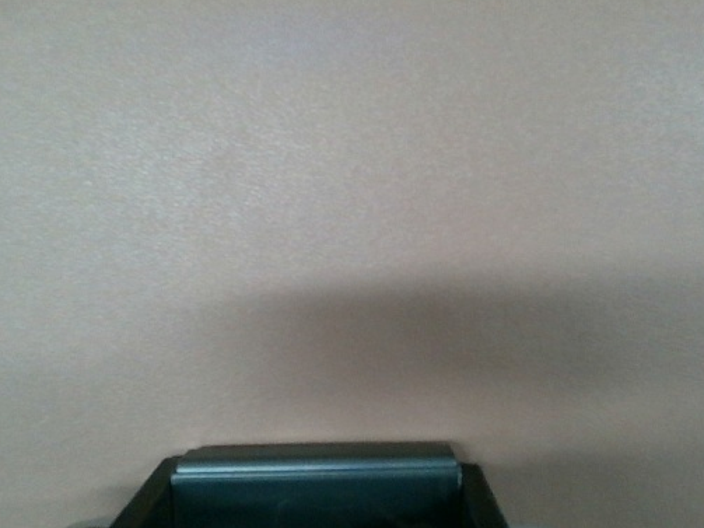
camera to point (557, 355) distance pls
146mm
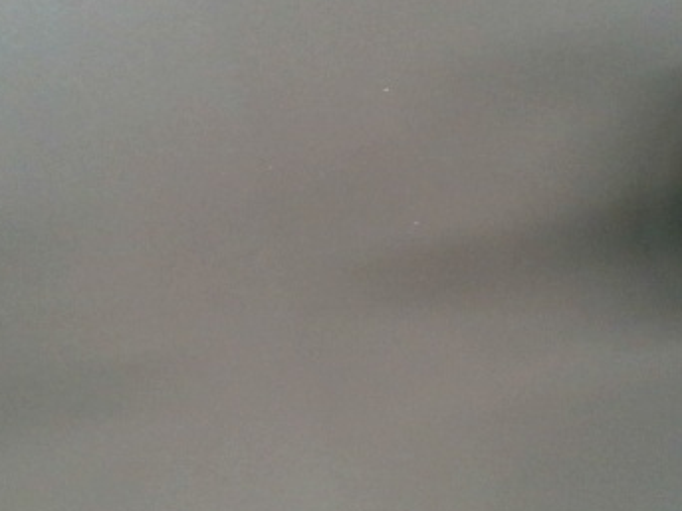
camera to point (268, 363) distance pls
423mm
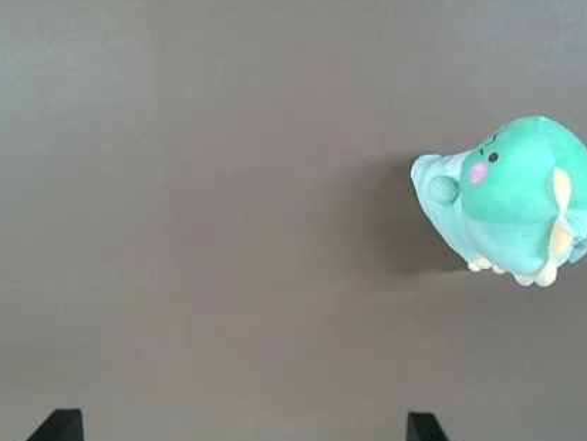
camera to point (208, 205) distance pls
573mm
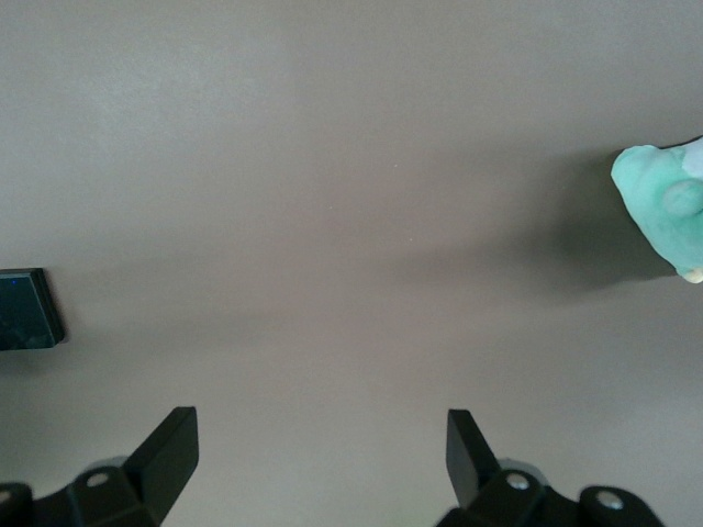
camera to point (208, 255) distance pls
407mm
